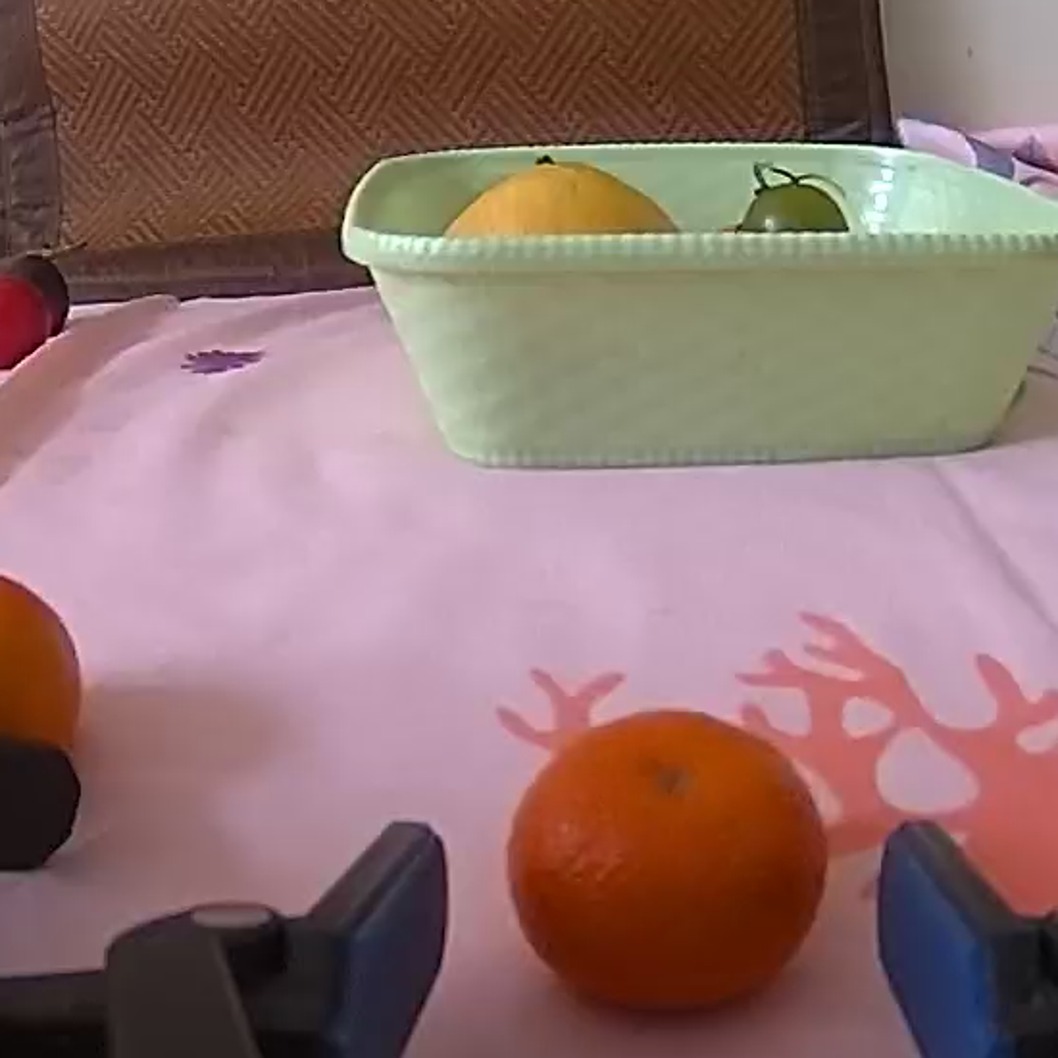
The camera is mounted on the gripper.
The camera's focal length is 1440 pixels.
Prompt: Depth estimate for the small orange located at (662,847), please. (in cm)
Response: 15.5 centimeters

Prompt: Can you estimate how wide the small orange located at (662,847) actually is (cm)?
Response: 3.7 centimeters

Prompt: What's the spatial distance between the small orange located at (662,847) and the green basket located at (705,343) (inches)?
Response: 6.3 inches

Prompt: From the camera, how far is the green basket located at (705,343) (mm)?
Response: 298 millimeters

